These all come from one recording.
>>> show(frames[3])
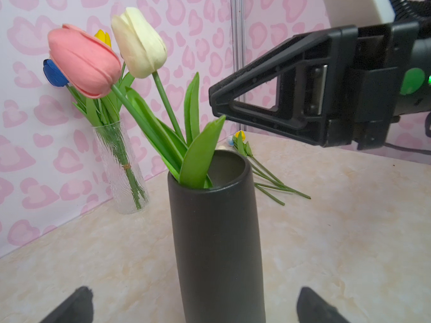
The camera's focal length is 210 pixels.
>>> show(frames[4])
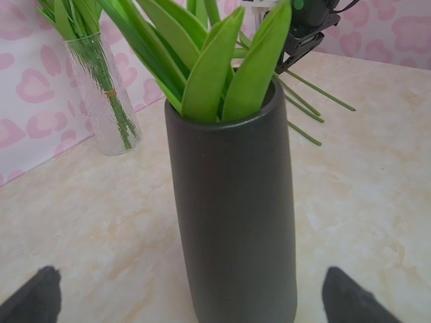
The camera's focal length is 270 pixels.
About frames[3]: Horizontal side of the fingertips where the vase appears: left
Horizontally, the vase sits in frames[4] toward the left.
